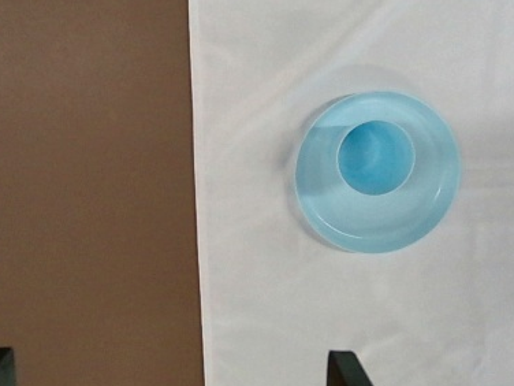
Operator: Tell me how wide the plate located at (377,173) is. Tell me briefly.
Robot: 18.9 cm wide.
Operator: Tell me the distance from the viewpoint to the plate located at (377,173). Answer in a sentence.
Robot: It's 58.2 cm away.
